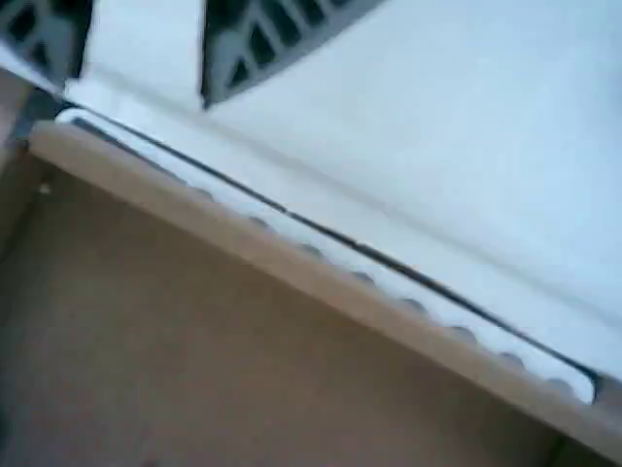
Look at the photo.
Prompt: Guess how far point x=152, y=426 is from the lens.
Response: Approx. 23.9 centimetres

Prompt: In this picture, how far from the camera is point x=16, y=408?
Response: Approx. 24.0 centimetres

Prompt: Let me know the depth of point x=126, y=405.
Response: Approx. 24.1 centimetres

